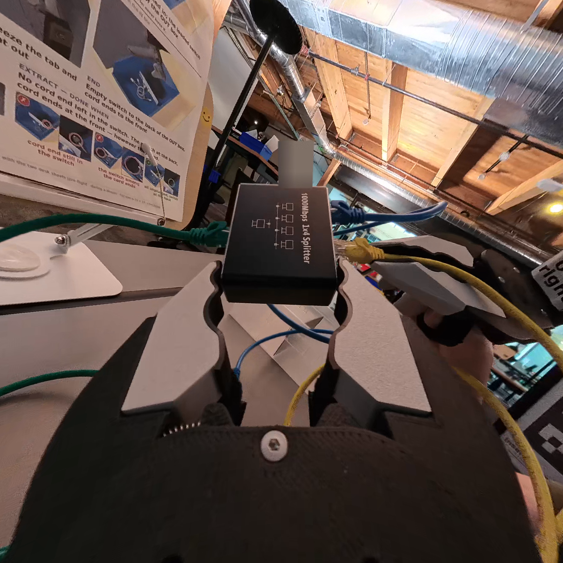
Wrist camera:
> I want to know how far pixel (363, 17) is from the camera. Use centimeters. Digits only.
204.9
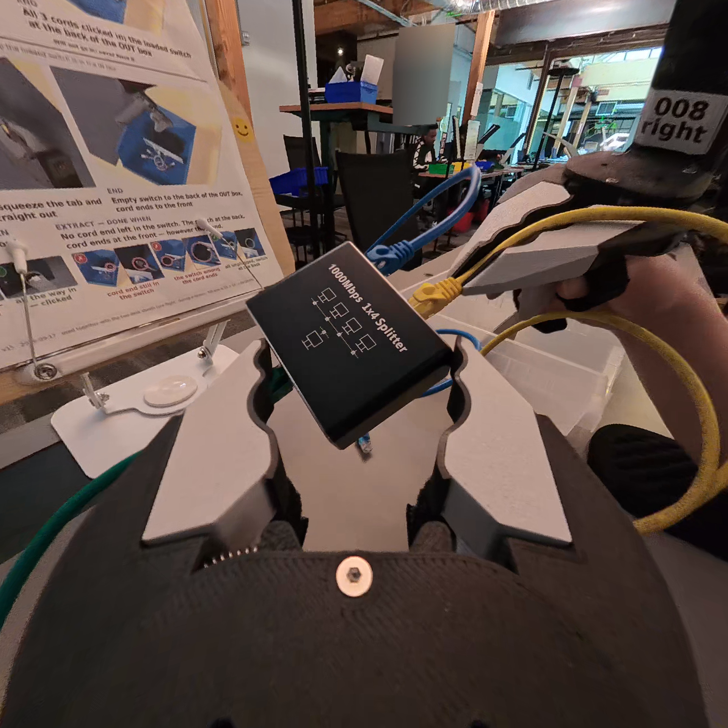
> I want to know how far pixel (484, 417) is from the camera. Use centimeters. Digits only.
8.6
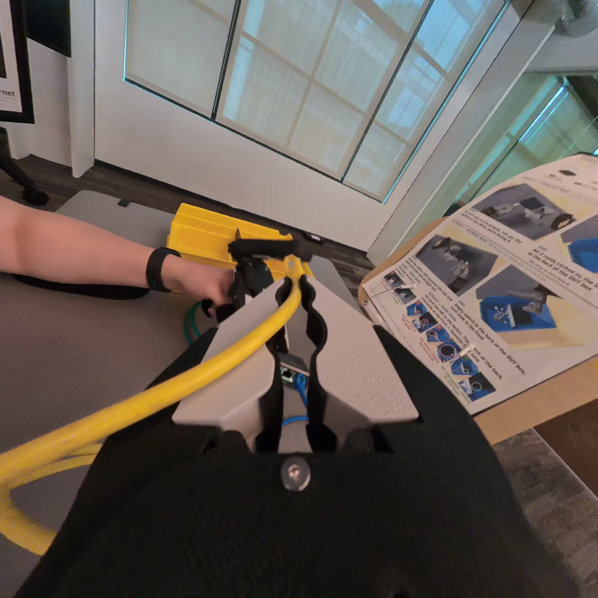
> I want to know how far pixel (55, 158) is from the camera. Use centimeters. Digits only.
206.5
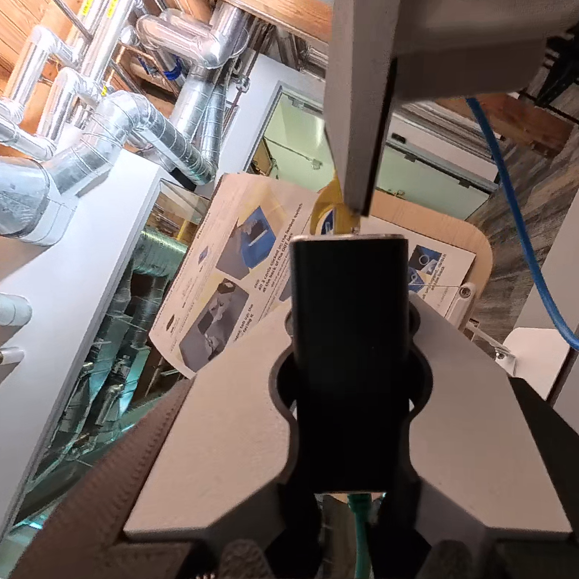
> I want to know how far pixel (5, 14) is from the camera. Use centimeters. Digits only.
289.0
